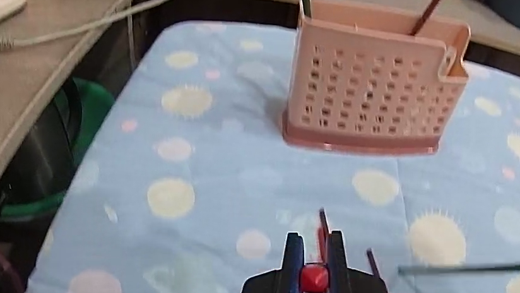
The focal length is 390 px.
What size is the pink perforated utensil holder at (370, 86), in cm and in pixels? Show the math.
True size ≈ 16.1 cm
Edges: (367, 153), (388, 7)
Apparent size = √((388 - 367)² + (153 - 7)²) = 148 px
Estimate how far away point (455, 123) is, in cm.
50.3
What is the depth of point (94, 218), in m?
0.306
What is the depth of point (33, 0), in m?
0.442
